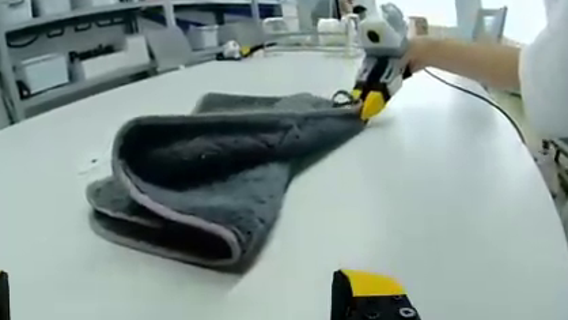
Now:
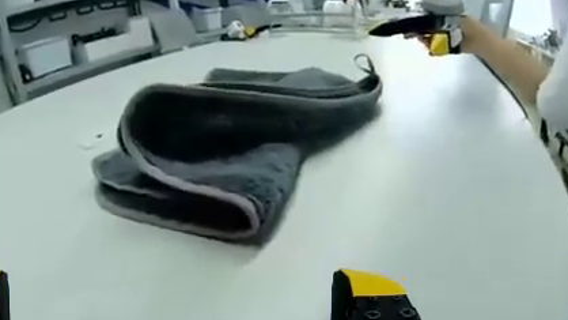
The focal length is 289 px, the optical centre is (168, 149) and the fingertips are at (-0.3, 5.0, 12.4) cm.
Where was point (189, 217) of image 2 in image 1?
[177, 245]
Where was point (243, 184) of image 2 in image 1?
[227, 216]
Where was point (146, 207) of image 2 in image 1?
[136, 234]
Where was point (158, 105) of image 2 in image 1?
[147, 136]
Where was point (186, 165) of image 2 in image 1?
[175, 194]
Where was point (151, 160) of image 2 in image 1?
[141, 188]
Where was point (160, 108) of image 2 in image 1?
[150, 139]
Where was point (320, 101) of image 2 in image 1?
[307, 129]
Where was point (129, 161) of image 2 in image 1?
[121, 189]
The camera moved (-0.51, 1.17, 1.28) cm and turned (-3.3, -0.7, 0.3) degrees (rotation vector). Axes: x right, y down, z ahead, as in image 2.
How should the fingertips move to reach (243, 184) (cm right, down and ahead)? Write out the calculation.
Match in image 1: (227, 216)
Lens distortion: small
With the camera's turn undone = (227, 216) rotated by (3.3, 0.7, -0.3) degrees = (230, 199)
Disparity in y = 199 − 184 = 15 px
Pixels from centre = 199 − 149 = 50 px
Depth = (focal length × move down − pixels from centre × move ahead) ÷ disparity = (289 × 1.17 − 50 × 1.28) ÷ 15 = (338.13 − 64) ÷ 15 = 274.13 ÷ 15 = 18.3 cm
Right of the camera ≈ 4.9 cm
Down from the camera ≈ 2.3 cm
Offset = (right, down, depth) − fingertips = (4.9, 2.3, 18.3) − (-0.3, 5.0, 12.4) = (5.2, -2.7, 5.9) cm
Between the fingers? no
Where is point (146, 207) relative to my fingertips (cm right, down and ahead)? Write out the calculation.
Match in image 1: (136, 234)
Lens distortion: small
With the camera's turn undone = (136, 234) rotated by (3.3, 0.7, -0.3) degrees = (140, 216)
Disparity in y = 216 − 207 = 9 px, too small to triangulate
Depth ≈ 22.2 cm
Right of the camera ≈ -1.8 cm
Down from the camera ≈ 4.6 cm
Offset = (right, down, depth) − fingertips = (-1.8, 4.6, 22.2) − (-0.3, 5.0, 12.4) = (-1.5, -0.4, 9.8) cm
Between the fingers? no
